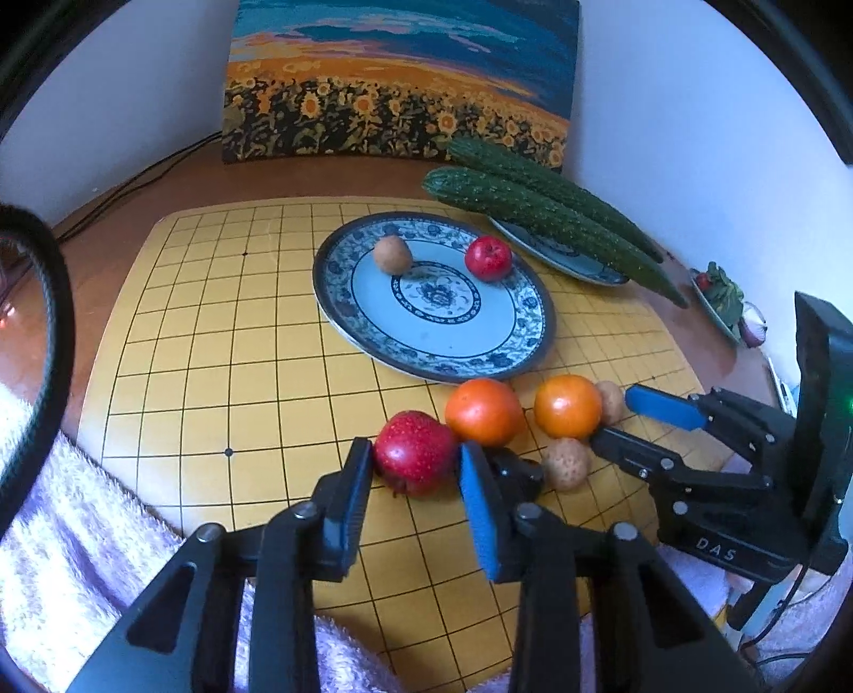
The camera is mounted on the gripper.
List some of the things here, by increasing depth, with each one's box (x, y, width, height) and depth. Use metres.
- orange fruit: [445, 378, 80, 69], 0.122 m
- orange fruit: [534, 374, 68, 65], 0.138 m
- blue and white plate: [313, 212, 242, 171], 0.180 m
- green cucumber: [422, 166, 266, 142], 0.219 m
- blue and white plate: [490, 218, 139, 68], 0.265 m
- green cucumber: [448, 136, 215, 127], 0.276 m

